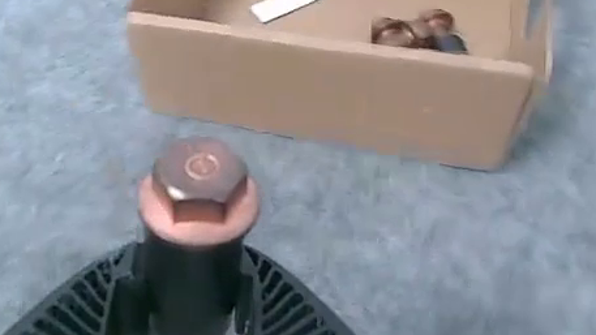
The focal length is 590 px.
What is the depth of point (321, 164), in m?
0.300
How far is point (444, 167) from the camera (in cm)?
29.1
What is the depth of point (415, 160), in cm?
29.5
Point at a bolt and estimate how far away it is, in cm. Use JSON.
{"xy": [200, 177], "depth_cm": 10.9}
